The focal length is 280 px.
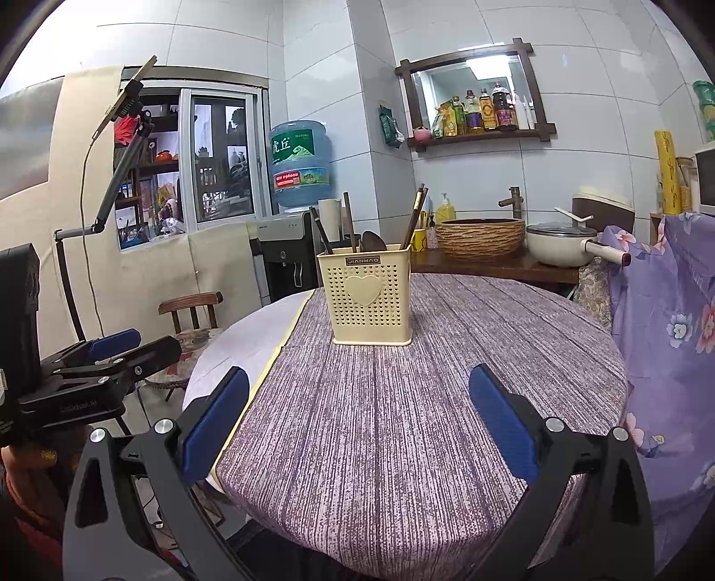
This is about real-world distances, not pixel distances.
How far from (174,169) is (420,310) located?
123.3cm

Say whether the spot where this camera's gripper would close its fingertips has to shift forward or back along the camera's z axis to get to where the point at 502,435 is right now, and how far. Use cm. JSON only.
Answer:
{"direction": "back", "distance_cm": 5.3}

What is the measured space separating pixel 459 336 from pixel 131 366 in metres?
0.439

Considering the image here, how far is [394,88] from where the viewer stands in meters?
1.194

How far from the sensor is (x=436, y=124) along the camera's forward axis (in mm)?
1141

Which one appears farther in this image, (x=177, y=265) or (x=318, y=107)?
(x=318, y=107)

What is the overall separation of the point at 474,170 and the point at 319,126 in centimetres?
76.9

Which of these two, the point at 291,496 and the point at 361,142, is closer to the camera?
the point at 291,496

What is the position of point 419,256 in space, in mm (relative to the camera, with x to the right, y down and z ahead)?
(272, -144, 1189)

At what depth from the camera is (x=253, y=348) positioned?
0.474 meters

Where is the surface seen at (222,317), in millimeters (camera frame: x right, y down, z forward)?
(-594, 123, 1103)

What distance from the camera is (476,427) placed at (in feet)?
0.780

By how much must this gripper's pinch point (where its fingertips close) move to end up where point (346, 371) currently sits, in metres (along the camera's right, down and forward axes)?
(-0.017, 0.081, 0.249)

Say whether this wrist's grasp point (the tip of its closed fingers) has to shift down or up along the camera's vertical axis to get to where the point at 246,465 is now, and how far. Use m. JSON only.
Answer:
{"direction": "down", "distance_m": 0.138}

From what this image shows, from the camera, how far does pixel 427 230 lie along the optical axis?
128.6cm

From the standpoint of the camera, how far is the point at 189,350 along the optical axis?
71.0 cm

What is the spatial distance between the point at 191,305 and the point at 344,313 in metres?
0.720

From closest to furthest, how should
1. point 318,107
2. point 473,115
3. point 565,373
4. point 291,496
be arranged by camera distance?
point 291,496
point 565,373
point 473,115
point 318,107

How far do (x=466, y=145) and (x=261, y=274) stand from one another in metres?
1.201

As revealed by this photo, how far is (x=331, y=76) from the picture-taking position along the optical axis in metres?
1.035

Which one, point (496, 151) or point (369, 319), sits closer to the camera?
point (369, 319)

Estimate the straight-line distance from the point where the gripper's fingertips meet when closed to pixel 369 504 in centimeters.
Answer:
14.2

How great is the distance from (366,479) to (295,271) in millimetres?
1018

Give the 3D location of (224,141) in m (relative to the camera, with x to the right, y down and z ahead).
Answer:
(-0.654, -0.718, 1.088)

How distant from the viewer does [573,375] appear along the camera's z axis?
0.873ft

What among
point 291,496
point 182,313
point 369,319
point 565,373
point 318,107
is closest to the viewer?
point 291,496

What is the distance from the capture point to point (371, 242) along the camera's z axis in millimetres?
444
